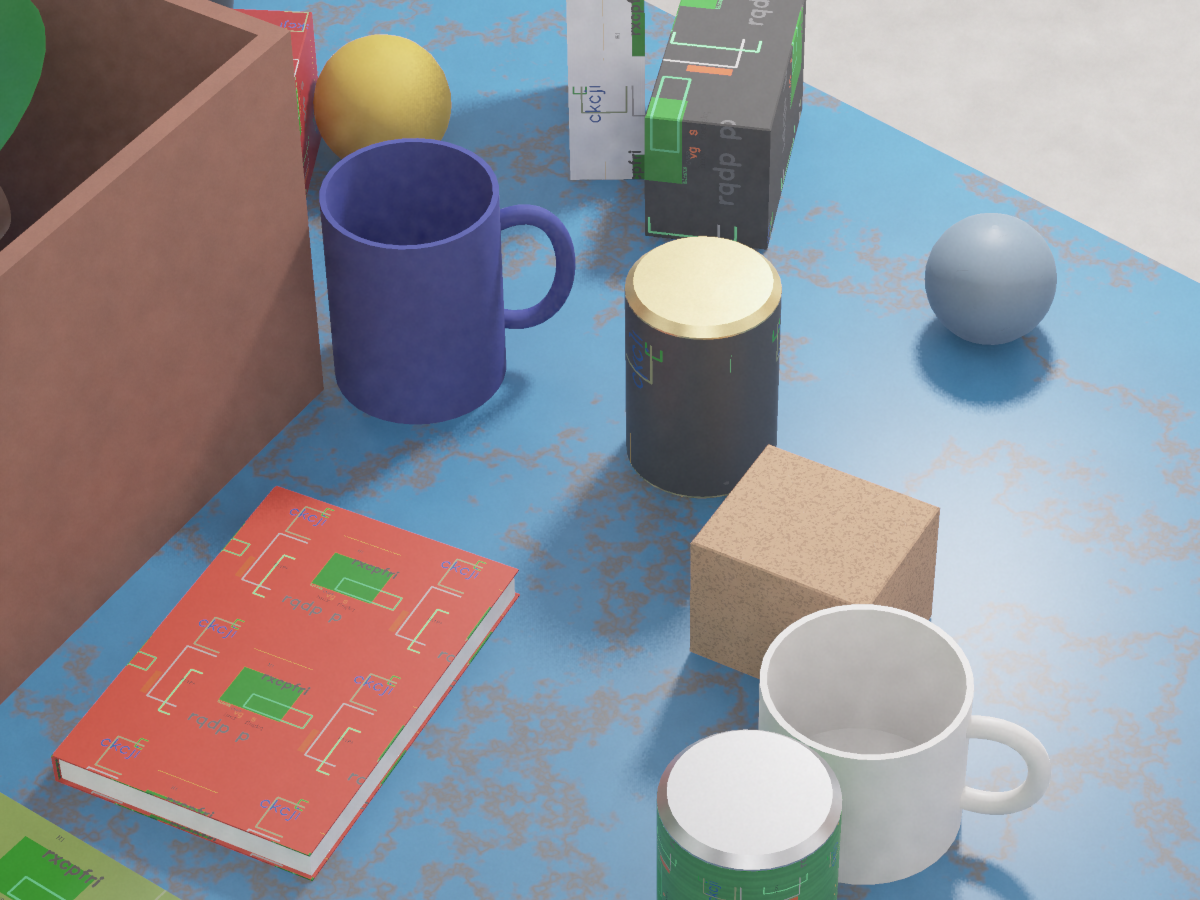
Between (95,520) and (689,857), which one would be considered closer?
(689,857)

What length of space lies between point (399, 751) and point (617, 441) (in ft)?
0.755

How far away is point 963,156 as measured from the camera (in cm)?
306.8

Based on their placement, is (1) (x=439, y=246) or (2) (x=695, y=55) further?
(2) (x=695, y=55)

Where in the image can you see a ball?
(990, 278)

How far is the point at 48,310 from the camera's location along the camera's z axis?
1.402 metres

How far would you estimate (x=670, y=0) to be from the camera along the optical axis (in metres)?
3.264

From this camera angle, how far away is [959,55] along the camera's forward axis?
318.8 centimetres

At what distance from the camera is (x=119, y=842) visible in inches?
55.90

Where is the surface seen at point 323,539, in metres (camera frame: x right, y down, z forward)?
(-0.131, 0.042, 1.534)

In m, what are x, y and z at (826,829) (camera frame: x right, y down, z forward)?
(0.089, 0.150, 1.279)

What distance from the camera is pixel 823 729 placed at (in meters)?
1.456

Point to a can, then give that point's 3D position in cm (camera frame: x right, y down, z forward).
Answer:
(701,364), at (4.7, -4.0, 151.3)

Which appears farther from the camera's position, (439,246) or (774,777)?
(439,246)

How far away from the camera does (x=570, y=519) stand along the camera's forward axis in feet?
5.140

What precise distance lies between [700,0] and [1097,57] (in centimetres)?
150.6

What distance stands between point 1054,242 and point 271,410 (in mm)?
429

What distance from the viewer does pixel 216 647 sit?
58.36 inches

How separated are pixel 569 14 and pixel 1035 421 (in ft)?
1.062
